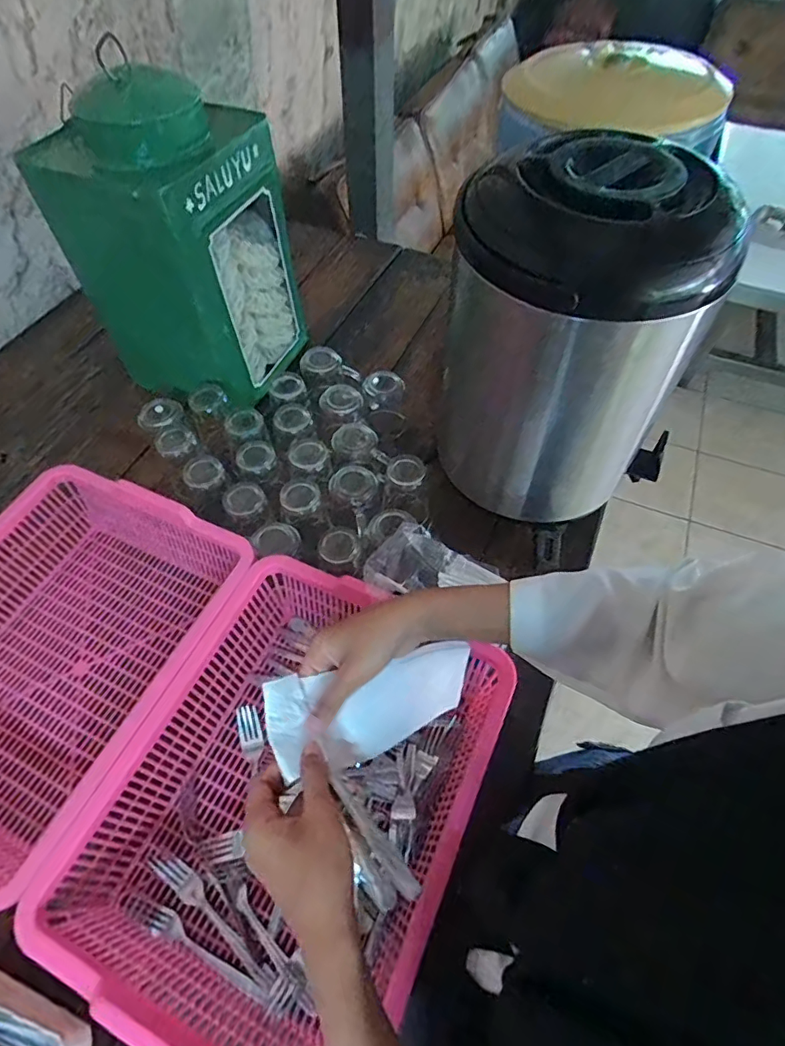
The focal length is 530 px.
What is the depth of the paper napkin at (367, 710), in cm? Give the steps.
Edges: (265, 733), (466, 671)
Real span ≈ 17.5 cm
Span in the image = sqrt((466 - 265)^2 + (733 - 671)^2) = 210 px
Distance from the camera = focal length * real span / span in the image = 530 * 17.5 / 210 = 44.2 cm
